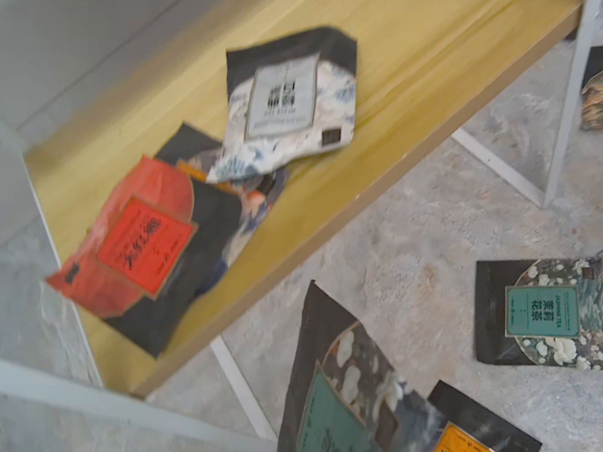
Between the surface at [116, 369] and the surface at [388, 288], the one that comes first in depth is the surface at [116, 369].
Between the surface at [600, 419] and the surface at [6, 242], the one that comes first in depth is the surface at [600, 419].
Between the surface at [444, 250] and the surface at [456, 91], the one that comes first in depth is the surface at [456, 91].
